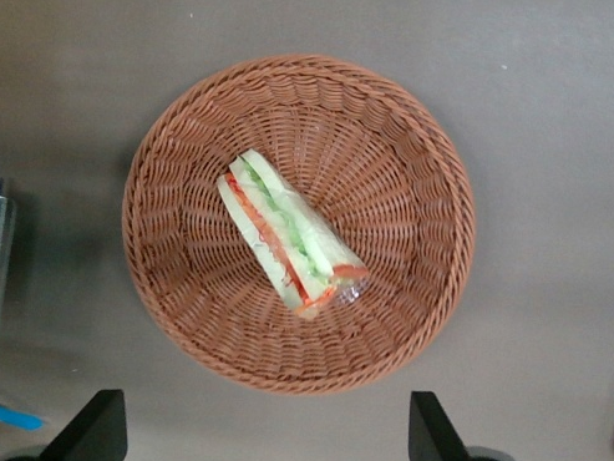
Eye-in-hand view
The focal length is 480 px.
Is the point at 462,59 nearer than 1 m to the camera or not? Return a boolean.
true
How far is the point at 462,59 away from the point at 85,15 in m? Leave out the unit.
0.324
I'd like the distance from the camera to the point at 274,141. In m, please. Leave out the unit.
0.421
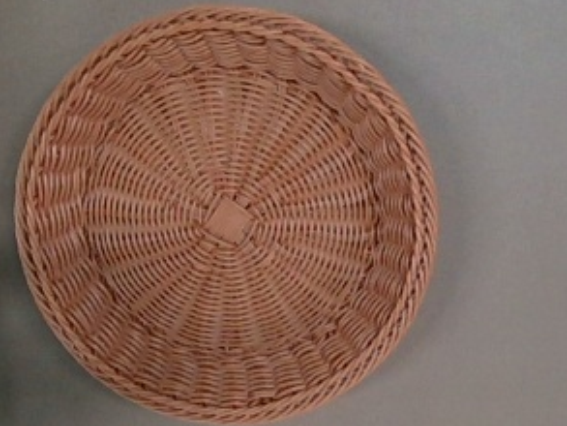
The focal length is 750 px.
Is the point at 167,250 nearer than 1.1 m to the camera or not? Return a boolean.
true
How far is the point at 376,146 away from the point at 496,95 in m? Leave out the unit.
0.100
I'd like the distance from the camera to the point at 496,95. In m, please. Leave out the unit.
0.558
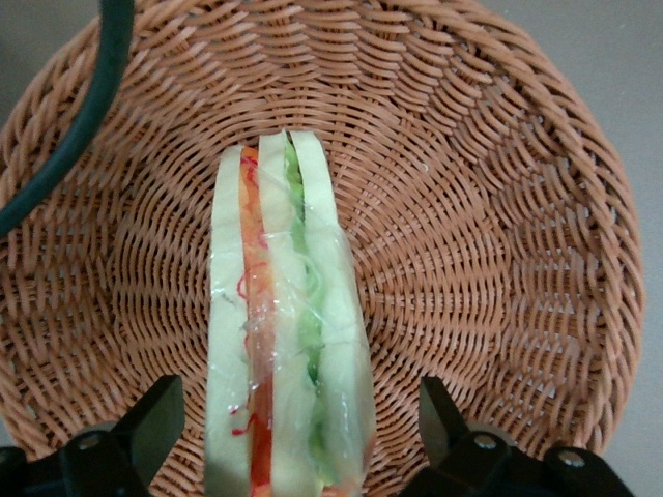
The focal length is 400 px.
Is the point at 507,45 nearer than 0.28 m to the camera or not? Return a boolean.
true
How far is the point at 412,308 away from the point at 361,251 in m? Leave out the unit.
0.040
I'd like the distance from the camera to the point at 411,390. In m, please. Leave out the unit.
0.217
